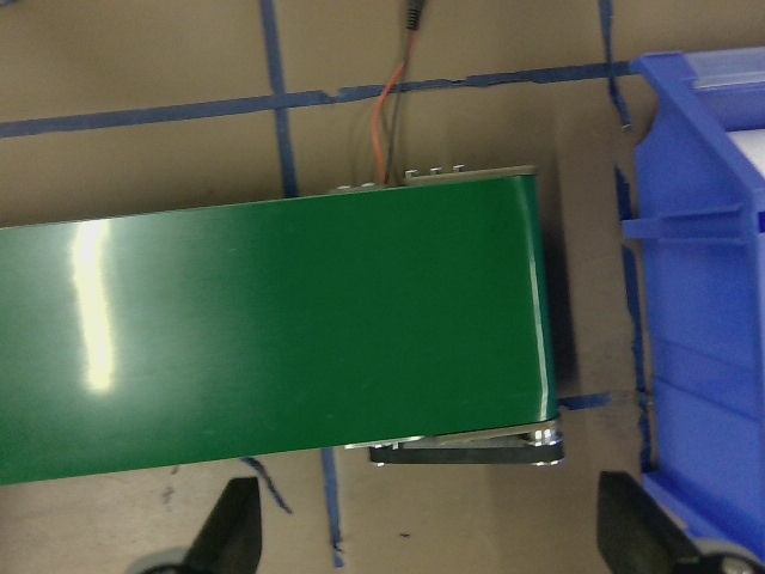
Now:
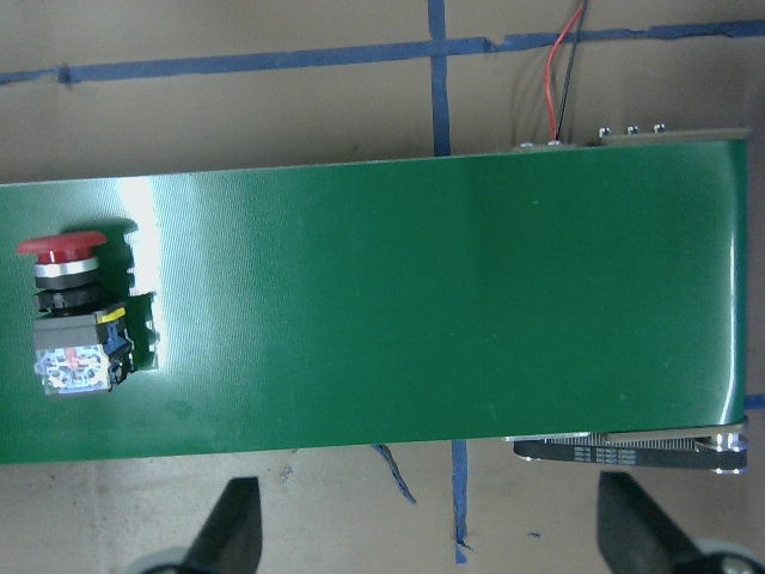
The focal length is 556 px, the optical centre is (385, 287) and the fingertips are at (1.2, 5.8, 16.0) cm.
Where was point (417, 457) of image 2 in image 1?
[290, 469]
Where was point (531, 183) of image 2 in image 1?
[345, 221]
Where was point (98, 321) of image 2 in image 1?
out of view
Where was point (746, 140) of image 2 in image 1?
[533, 175]
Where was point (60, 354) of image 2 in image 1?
out of view
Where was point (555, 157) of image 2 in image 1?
[363, 197]
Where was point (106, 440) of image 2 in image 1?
out of view
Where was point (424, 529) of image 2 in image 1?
[303, 537]
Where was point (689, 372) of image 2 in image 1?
[505, 377]
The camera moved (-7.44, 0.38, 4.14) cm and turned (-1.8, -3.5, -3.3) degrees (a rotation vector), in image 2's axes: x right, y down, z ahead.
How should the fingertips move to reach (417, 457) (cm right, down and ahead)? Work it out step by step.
Same point in image 1: (290, 469)
Lens distortion: small
Corrected for the turn = (290, 469) rotated by (1.8, 3.5, 3.3) degrees = (316, 444)
Shift in x = 316 - 417 = -101 px
Pixels from centre = 316 - 385 = -69 px
Depth = (focal length * move right - pixels from centre * move ahead) / shift = (556 * (-7.44) - (-69) * 4.14) / (-101) = (-4136.64 - (-285.66)) / (-101) = -3850.98 / (-101) = 38.1 cm
Right of the camera = (x - centre x) * depth / focal length = (417 - 385) * 38.1 / 556 = 2.2 cm
Down from the camera = (y - centre y) * depth / focal length = (457 - 287) * 38.1 / 556 = 11.6 cm
Offset = (right, down, depth) - fingertips = (2.2, 11.6, 38.1) - (1.2, 5.8, 16.0) = (1.0, 5.8, 22.1) cm
Between the fingers? no
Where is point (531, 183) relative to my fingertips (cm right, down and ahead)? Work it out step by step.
Same point in image 1: (345, 221)
Lens distortion: small
Corrected for the turn = (345, 221) rotated by (1.8, 3.5, 3.3) degrees = (383, 202)
Shift in x = 383 - 531 = -148 px
Pixels from centre = 383 - 385 = -2 px
Depth = (focal length * move right - pixels from centre * move ahead) / shift = (556 * (-7.44) - (-2) * 4.14) / (-148) = (-4136.64 - (-8.28)) / (-148) = -4128.36 / (-148) = 27.9 cm
Right of the camera = (x - centre x) * depth / focal length = (531 - 385) * 27.9 / 556 = 7.3 cm
Down from the camera = (y - centre y) * depth / focal length = (183 - 287) * 27.9 / 556 = -5.2 cm
Offset = (right, down, depth) - fingertips = (7.3, -5.2, 27.9) - (1.2, 5.8, 16.0) = (6.1, -11.0, 11.9) cm
Between the fingers? no
